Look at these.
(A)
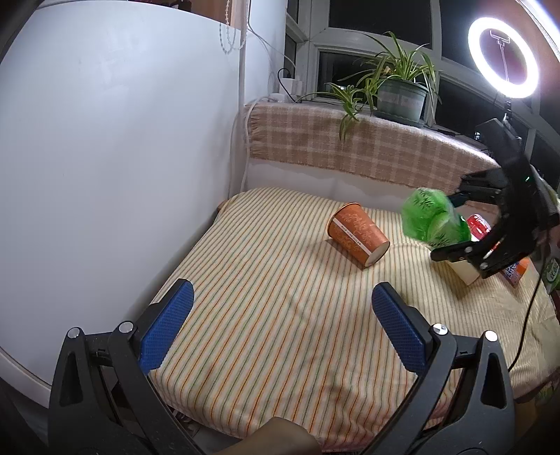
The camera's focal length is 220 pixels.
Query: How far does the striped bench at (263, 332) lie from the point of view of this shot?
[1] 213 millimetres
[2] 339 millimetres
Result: [1] 213 millimetres
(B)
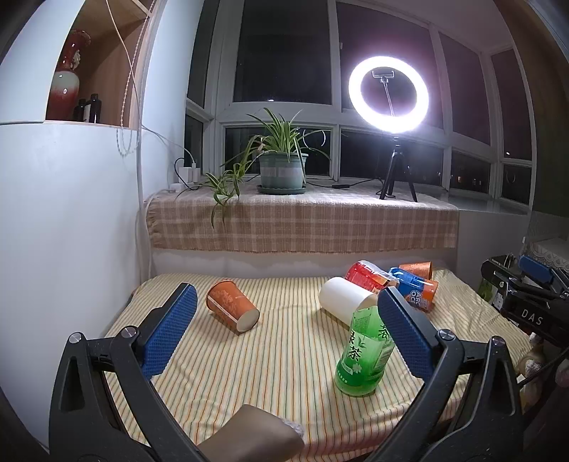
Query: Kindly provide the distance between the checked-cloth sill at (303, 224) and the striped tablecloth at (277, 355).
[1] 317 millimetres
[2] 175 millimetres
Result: [1] 317 millimetres
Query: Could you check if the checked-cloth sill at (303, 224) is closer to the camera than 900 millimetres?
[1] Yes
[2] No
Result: [1] Yes
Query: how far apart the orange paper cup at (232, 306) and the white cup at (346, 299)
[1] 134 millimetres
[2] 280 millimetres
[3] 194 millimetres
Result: [3] 194 millimetres
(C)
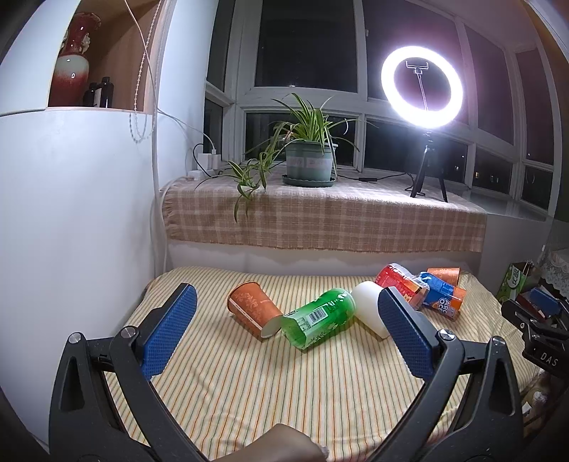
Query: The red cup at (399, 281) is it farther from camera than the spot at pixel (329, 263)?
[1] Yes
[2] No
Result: [2] No
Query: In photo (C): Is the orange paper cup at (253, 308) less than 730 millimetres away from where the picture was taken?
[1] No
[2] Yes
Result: [2] Yes
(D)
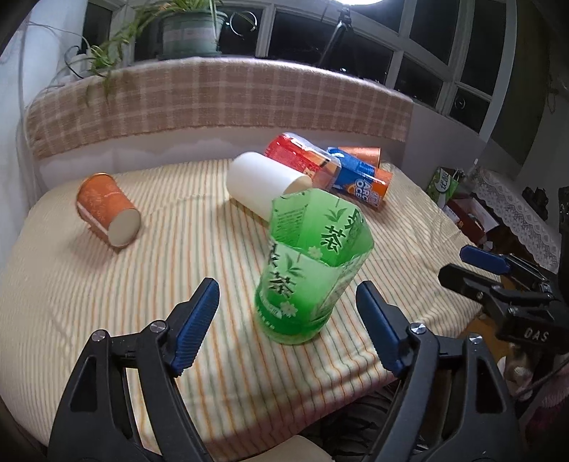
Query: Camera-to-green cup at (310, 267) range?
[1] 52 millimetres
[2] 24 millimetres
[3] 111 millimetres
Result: [3] 111 millimetres
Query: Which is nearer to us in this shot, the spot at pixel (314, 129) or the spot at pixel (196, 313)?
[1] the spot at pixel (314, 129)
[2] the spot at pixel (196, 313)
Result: [2] the spot at pixel (196, 313)
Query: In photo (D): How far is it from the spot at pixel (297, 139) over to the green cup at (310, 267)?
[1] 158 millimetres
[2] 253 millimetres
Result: [2] 253 millimetres
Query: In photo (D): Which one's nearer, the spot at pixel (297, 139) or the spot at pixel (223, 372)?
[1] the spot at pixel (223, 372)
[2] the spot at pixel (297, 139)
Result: [1] the spot at pixel (223, 372)
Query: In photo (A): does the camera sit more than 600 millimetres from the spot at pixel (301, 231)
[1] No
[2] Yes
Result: [1] No
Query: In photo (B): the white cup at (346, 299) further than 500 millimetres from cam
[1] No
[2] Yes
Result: [1] No
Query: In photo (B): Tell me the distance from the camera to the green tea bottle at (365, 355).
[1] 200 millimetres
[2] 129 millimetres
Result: [1] 200 millimetres
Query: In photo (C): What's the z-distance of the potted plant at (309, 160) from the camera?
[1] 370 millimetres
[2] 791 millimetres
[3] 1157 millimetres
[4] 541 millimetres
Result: [4] 541 millimetres
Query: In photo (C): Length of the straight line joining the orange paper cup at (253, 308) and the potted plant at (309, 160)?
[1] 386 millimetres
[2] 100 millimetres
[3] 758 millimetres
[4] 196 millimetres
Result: [1] 386 millimetres
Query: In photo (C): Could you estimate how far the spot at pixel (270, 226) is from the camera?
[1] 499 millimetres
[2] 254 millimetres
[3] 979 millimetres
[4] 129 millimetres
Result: [1] 499 millimetres
